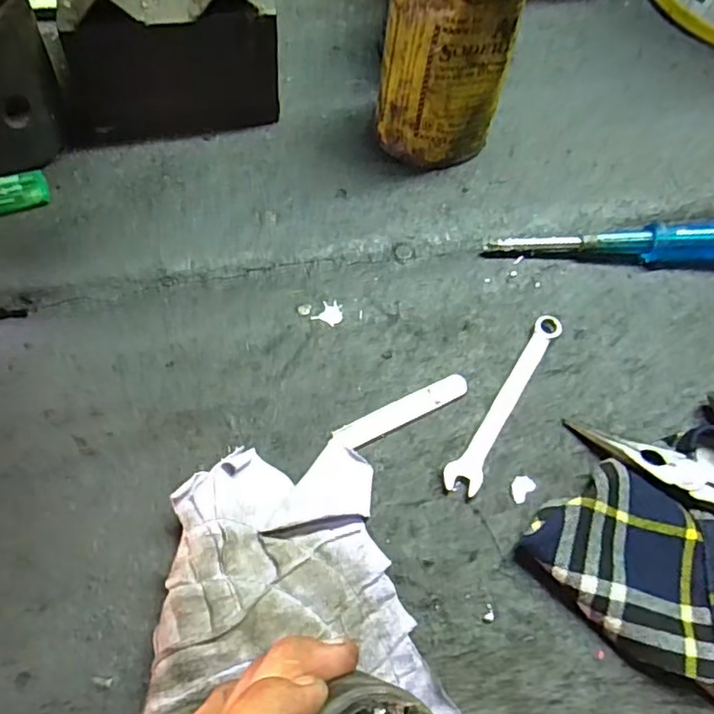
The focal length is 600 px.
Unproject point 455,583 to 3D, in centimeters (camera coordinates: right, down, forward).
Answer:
(4.4, 10.2, 27.0)

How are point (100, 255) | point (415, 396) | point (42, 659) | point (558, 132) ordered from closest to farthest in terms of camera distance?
point (42, 659) → point (415, 396) → point (100, 255) → point (558, 132)

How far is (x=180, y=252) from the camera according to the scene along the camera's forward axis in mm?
345

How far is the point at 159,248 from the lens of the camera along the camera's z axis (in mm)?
345

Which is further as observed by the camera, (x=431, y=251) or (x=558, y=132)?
(x=558, y=132)

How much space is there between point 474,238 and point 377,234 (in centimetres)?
5.8

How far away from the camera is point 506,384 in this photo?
318 millimetres

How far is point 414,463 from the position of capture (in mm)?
294

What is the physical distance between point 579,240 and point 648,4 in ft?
0.908

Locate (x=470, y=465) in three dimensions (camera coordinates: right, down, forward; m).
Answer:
(0.054, 0.053, 0.292)

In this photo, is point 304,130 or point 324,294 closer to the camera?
point 324,294

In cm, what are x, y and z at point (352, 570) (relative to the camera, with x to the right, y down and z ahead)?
(-0.2, 9.4, 26.1)

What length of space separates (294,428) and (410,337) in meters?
0.081

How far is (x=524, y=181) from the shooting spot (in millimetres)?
394

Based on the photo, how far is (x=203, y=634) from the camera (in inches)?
9.13

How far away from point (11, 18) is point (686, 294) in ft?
1.301

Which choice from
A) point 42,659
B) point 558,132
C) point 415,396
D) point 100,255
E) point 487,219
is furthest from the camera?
point 558,132

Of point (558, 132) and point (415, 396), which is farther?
point (558, 132)

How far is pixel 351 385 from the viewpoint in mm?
312

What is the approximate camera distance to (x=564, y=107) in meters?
0.438

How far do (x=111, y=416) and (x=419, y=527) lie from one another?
0.163 metres

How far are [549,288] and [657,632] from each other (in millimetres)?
184

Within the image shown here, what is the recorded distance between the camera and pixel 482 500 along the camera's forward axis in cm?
28.8
